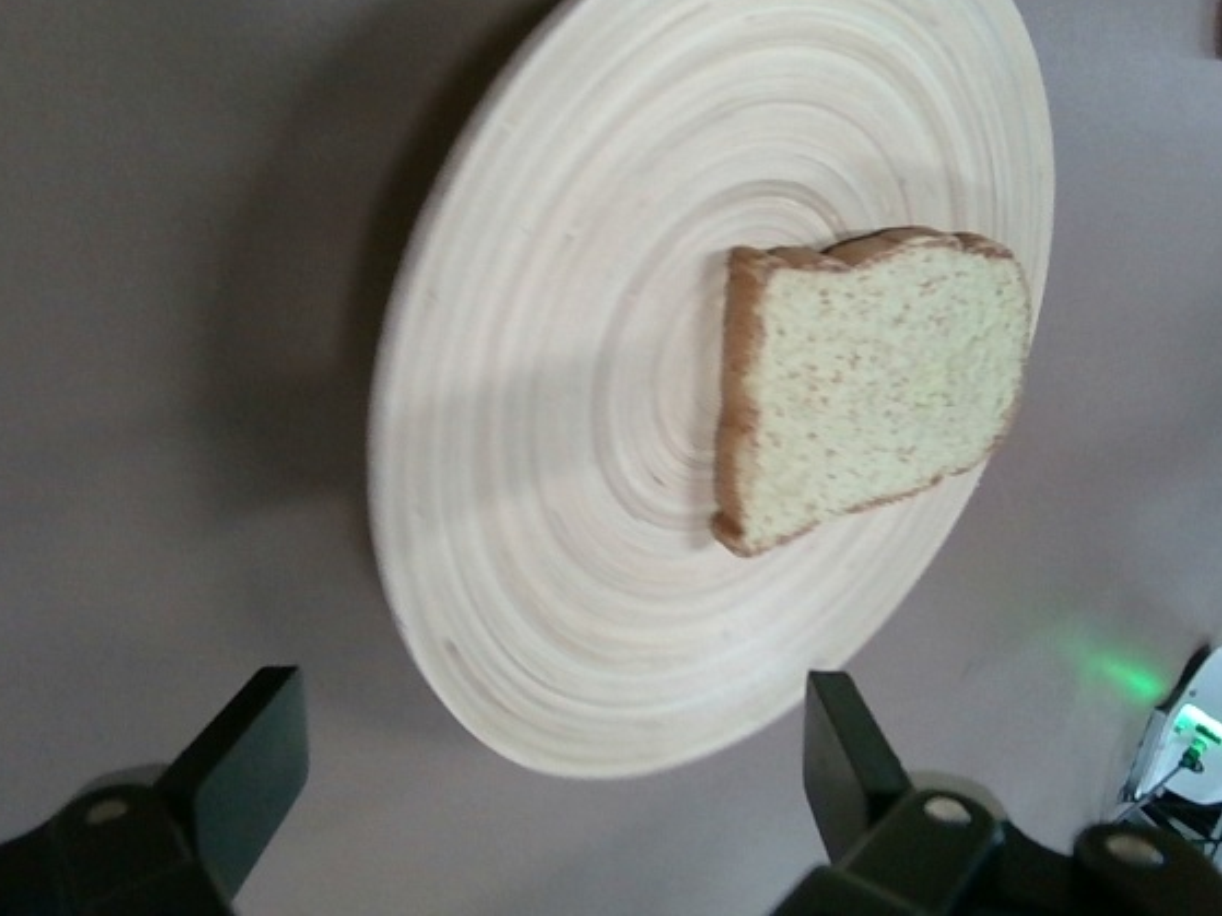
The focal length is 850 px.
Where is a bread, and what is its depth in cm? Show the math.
Position in the image: (875, 353)
Endpoints: (867, 508), (881, 233)
Apparent size = sqrt((881 - 867)**2 + (508 - 233)**2) = 275 px
True size ~ 11.2 cm
Depth = focal length * true size / apparent size = 850 * 11.2 / 275 = 34.6 cm
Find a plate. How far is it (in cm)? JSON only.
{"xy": [803, 68], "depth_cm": 26.6}
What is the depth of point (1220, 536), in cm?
91.6
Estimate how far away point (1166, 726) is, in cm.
103.6
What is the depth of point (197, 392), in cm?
21.5
